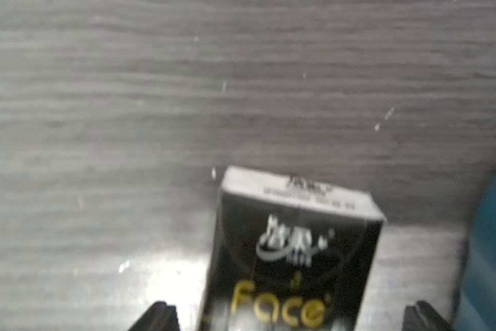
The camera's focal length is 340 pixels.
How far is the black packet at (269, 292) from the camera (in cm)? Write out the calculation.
Physical size ≈ 4.4 cm
Opposite edges: (207, 280), (358, 309)
Size in the image = √((358 - 207)² + (309 - 280)²) = 154 px
Distance from the camera = focal length × physical size / size in the image = 340 × 4.4 / 154 = 9.7 cm
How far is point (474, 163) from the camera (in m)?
0.12
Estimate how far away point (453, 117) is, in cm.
11.4
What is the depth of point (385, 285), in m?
0.12
